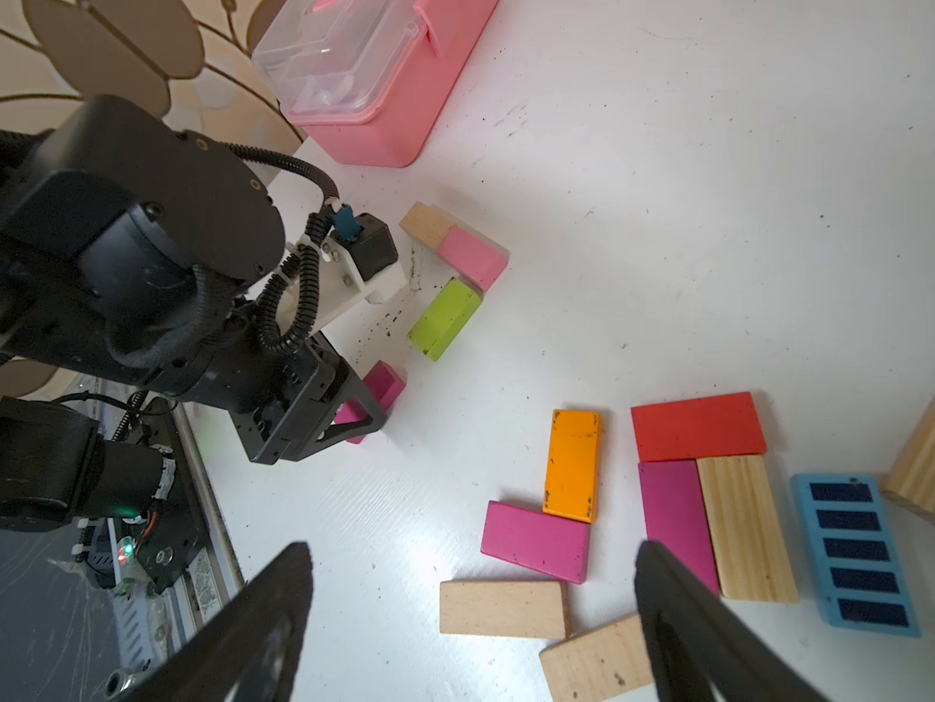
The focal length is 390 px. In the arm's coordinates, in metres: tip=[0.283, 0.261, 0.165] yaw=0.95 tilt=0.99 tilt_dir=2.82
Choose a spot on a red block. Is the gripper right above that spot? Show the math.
Red block: at (710, 427)
Spot straight below the gripper: (575, 562)
Offset right in the picture: about 0.078 m
Offset up in the picture: about 0.059 m
Picture right, in the arm's axes = (cos(yaw), sin(yaw)) = (cos(0.95), sin(0.95)) = (0.582, 0.813)
Picture up, in the arm's axes = (-sin(yaw), cos(yaw)) = (-0.813, 0.582)
Move = offset right * picture right + offset up * picture up = 0.078 * (0.582, 0.813) + 0.059 * (-0.813, 0.582) = (-0.003, 0.098) m
Target = tip + move = (0.283, 0.261) + (-0.003, 0.098) = (0.280, 0.359) m
Distance to move = sqrt((-0.003)^2 + 0.098^2) = 0.098 m
Lined up (within 0.02 m)? 0.098 >= 0.02, so no
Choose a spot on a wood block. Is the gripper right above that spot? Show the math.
Wood block: at (748, 547)
Spot straight below the gripper: (575, 562)
Offset right in the picture: about 0.081 m
Offset up in the picture: about 0.007 m
Picture right, in the arm's axes = (cos(yaw), sin(yaw)) = (cos(0.95), sin(0.95)) = (0.582, 0.813)
Picture up, in the arm's axes = (-sin(yaw), cos(yaw)) = (-0.813, 0.582)
Move = offset right * picture right + offset up * picture up = 0.081 * (0.582, 0.813) + 0.007 * (-0.813, 0.582) = (0.041, 0.070) m
Target = tip + move = (0.283, 0.261) + (0.041, 0.070) = (0.324, 0.331) m
Distance to move = sqrt(0.041^2 + 0.070^2) = 0.081 m
Lined up (within 0.02 m)? 0.081 >= 0.02, so no
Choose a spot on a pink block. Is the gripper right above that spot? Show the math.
Pink block: at (534, 539)
Spot straight below the gripper: (575, 562)
Offset right in the picture: about -0.022 m
Offset up in the picture: about 0.010 m
Picture right, in the arm's axes = (cos(yaw), sin(yaw)) = (cos(0.95), sin(0.95)) = (0.582, 0.813)
Picture up, in the arm's axes = (-sin(yaw), cos(yaw)) = (-0.813, 0.582)
Move = offset right * picture right + offset up * picture up = -0.022 * (0.582, 0.813) + 0.010 * (-0.813, 0.582) = (-0.021, -0.012) m
Target = tip + move = (0.283, 0.261) + (-0.021, -0.012) = (0.262, 0.249) m
Distance to move = sqrt((-0.021)^2 + (-0.012)^2) = 0.024 m
Lined up (within 0.02 m)? 0.024 >= 0.02, so no
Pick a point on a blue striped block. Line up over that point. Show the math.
Blue striped block: at (858, 574)
Spot straight below the gripper: (575, 562)
Offset right in the picture: about 0.119 m
Offset up in the picture: about -0.003 m
Picture right, in the arm's axes = (cos(yaw), sin(yaw)) = (cos(0.95), sin(0.95)) = (0.582, 0.813)
Picture up, in the arm's axes = (-sin(yaw), cos(yaw)) = (-0.813, 0.582)
Move = offset right * picture right + offset up * picture up = 0.119 * (0.582, 0.813) + (-0.003) * (-0.813, 0.582) = (0.072, 0.095) m
Target = tip + move = (0.283, 0.261) + (0.072, 0.095) = (0.355, 0.356) m
Distance to move = sqrt(0.072^2 + 0.095^2) = 0.119 m
Already lined up (within 0.02 m)? 0.119 >= 0.02, so no
